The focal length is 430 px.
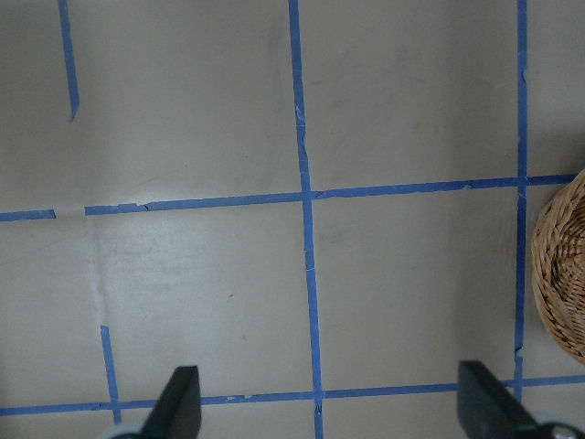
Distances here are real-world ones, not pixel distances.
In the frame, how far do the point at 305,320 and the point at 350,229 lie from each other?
0.392 feet

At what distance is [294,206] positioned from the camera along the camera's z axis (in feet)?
1.56

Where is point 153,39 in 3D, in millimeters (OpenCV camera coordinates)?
(-150, -190, 450)

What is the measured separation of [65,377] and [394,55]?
0.53 metres

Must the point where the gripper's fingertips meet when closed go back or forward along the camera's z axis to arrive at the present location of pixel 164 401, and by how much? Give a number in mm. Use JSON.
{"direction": "back", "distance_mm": 39}

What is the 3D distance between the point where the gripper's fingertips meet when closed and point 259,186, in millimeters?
330

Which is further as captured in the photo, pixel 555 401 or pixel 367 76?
pixel 555 401

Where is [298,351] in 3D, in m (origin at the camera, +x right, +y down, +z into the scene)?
(0.005, 0.156, 0.502)

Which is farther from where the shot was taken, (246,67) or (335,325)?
(335,325)

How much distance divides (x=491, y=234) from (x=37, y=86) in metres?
0.53

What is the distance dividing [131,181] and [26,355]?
251 millimetres

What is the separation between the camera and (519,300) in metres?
0.49

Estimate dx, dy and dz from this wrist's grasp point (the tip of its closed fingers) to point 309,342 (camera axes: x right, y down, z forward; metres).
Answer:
(0.006, 0.087, 0.340)

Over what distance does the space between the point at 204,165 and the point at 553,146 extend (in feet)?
1.25

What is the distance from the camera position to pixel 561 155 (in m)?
0.46

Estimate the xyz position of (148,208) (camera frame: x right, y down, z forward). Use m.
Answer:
(-0.164, -0.013, 0.478)

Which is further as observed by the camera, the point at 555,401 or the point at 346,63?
the point at 555,401

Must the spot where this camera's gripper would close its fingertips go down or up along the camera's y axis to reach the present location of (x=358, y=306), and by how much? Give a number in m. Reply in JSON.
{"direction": "down", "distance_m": 0.043}

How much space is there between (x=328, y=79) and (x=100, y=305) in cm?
36.6

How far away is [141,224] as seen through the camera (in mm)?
481

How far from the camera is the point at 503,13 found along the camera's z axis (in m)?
0.44

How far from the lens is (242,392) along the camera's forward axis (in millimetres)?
511

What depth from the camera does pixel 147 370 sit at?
509 mm

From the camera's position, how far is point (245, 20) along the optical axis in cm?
44.6

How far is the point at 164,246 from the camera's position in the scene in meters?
0.48
